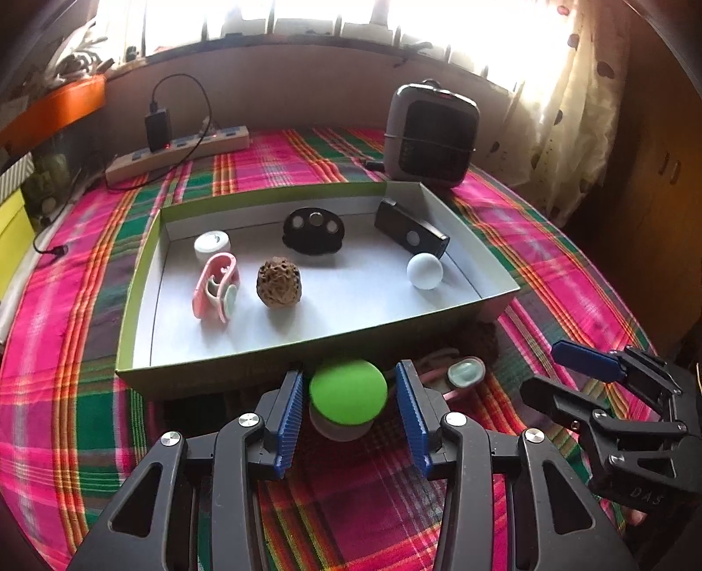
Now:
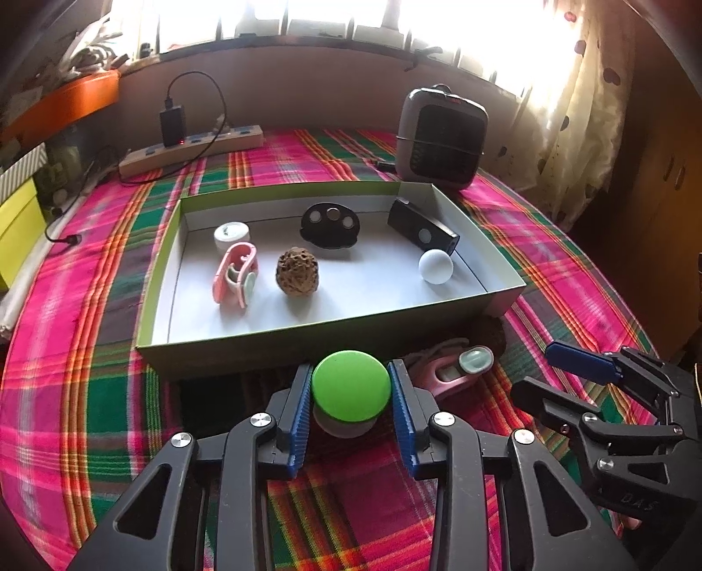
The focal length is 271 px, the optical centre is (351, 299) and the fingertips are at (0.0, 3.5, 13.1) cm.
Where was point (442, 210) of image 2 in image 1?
[431, 211]
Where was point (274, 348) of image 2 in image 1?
[256, 367]
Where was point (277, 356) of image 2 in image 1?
[259, 375]
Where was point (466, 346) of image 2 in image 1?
[456, 357]
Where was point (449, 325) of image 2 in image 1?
[442, 332]
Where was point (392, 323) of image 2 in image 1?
[381, 336]
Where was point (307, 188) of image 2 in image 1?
[291, 191]
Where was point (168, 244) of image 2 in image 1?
[148, 257]
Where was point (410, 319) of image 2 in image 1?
[400, 330]
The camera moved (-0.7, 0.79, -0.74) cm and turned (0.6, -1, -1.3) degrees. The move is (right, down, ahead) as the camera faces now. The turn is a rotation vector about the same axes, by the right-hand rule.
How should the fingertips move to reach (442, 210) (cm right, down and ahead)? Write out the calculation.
In image 1: (431, 211)
Lens distortion: small
Corrected for the turn = (431, 211) rotated by (-0.6, 1, 1.3) degrees = (438, 216)
Disparity in y = 216 - 210 = 6 px, too small to triangulate
Depth ~ 24.4 cm
Right of the camera ~ 8.9 cm
Down from the camera ~ -8.6 cm
Offset = (right, down, depth) - fingertips = (8.9, -8.6, 24.4) - (0.0, 3.5, 13.1) = (8.9, -12.1, 11.3) cm
Is that point where the fingertips would close? no
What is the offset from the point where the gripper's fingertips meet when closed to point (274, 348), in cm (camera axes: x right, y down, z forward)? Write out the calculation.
In image 1: (256, 367)
Lens distortion: too large to triangulate
Depth ~ 12.4 cm
Right of the camera ~ -3.6 cm
Down from the camera ~ 2.4 cm
Offset = (right, down, depth) - fingertips = (-3.6, 2.4, 12.4) - (0.0, 3.5, 13.1) = (-3.6, -1.1, -0.7) cm
Is that point where the fingertips would close? maybe
